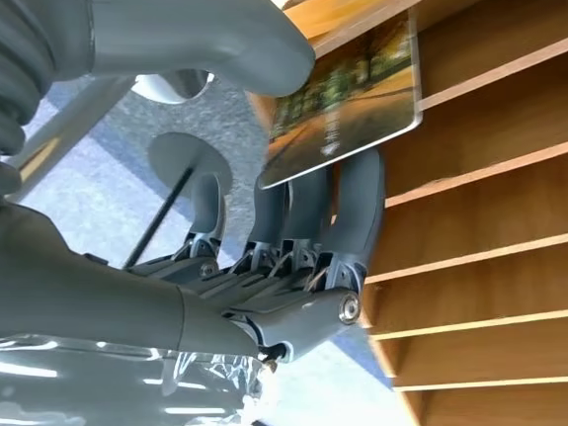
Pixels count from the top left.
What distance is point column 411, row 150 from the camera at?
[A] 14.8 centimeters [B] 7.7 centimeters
[A] 14.8 centimeters
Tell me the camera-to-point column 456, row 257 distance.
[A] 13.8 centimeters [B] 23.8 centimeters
[A] 13.8 centimeters
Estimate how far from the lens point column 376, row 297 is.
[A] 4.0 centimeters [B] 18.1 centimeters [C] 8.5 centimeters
[B] 18.1 centimeters
